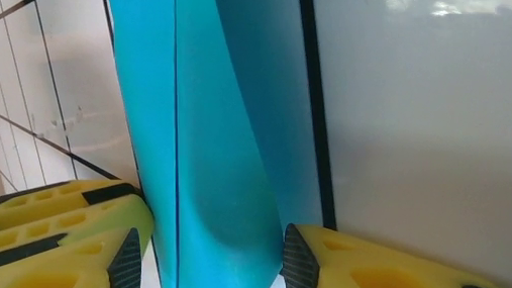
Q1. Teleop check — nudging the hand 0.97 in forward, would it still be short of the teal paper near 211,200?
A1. no

